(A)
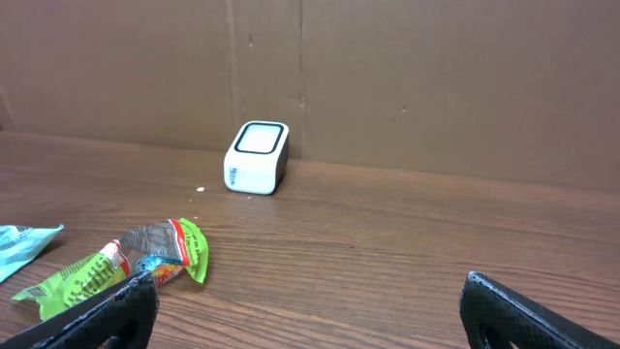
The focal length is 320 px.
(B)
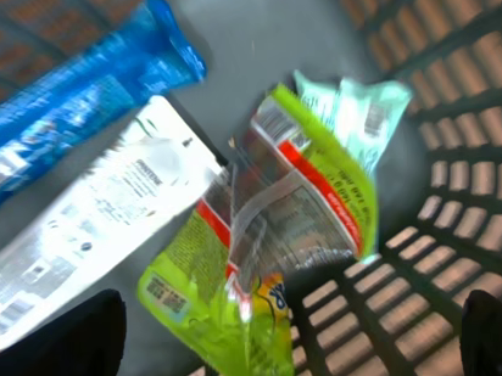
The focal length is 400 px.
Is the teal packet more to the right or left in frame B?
right
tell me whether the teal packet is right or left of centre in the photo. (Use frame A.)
left
